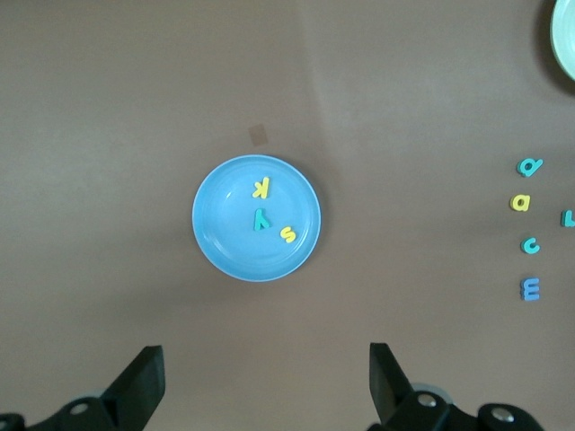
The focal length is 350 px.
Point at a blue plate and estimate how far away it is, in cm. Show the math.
Pixel: (216, 242)
Endpoints: (211, 172), (302, 263)
Size in pixels = √((302 − 211)² + (263 − 172)²) = 129 px
Actual size ≈ 19.9 cm
Distance from the camera = focal length × actual size ÷ size in pixels = 350 × 19.9 ÷ 129 = 54.0 cm
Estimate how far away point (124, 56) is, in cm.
52.4
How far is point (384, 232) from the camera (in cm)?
55.6
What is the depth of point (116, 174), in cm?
55.6
